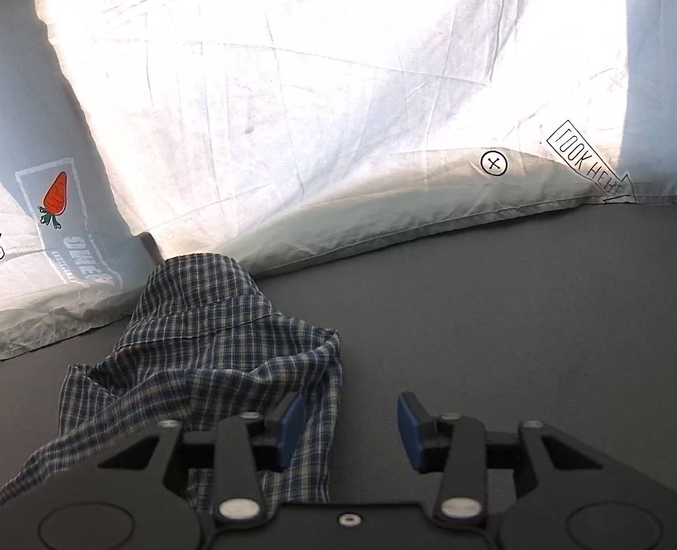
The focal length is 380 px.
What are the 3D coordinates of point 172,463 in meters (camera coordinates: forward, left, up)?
(0.069, 0.037, -0.040)

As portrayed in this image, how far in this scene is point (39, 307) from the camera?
39.3 cm

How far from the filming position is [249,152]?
1.004ft

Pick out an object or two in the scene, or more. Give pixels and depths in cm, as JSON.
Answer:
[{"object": "grey table", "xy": [523, 320], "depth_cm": 26.2}, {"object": "white backlit sheet", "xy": [346, 107], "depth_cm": 29.2}]

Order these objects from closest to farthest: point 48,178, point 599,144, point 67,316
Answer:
point 48,178, point 599,144, point 67,316

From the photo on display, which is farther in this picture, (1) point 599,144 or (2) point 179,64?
(1) point 599,144

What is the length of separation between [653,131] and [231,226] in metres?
0.485

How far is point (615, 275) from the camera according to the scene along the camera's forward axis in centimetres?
27.0

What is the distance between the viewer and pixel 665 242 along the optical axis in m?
0.282

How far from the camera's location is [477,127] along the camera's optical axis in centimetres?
33.1

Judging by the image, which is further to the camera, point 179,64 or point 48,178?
point 48,178

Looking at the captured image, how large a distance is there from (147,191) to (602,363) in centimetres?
40.2

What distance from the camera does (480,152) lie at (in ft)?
1.155

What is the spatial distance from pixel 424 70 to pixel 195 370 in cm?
28.3

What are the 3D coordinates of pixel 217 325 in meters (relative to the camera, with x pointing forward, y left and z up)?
(0.296, 0.099, -0.040)

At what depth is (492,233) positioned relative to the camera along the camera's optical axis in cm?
34.8

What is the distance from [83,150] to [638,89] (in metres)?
0.560

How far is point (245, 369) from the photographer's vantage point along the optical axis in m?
0.262
